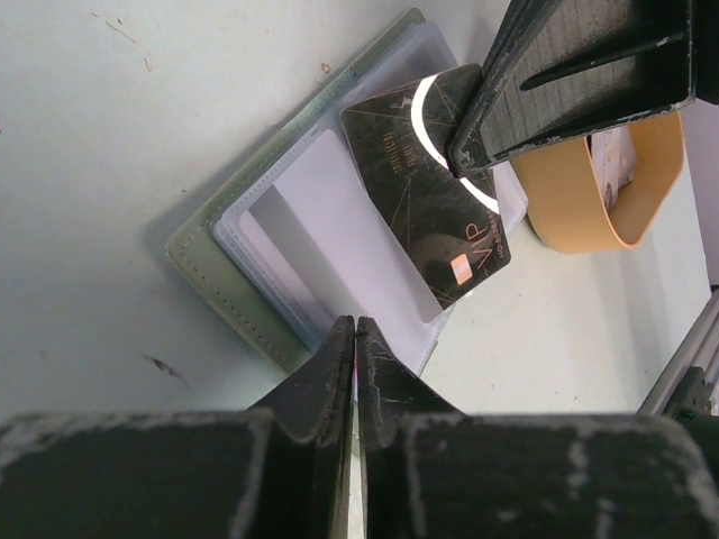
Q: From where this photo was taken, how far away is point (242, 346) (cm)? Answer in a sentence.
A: The camera is separated from point (242, 346) by 14.2 cm.
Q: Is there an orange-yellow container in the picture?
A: Yes, there is an orange-yellow container in view.
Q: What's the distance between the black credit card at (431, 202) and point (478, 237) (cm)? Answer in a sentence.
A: The segment joining the black credit card at (431, 202) and point (478, 237) has a length of 2.7 cm.
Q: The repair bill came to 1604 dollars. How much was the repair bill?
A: 1604 dollars
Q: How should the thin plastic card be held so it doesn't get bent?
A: Grip it gently and keep it flat.
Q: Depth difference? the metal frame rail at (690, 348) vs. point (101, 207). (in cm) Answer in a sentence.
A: The extra depth of the metal frame rail at (690, 348) over point (101, 207) is 34.5 cm.
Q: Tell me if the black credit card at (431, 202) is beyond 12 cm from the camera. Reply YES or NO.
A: YES.
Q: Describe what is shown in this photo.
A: A dark gripper holds a black card over a green holder with clear sleeves on a white table, with an orange-yellow container nearby.
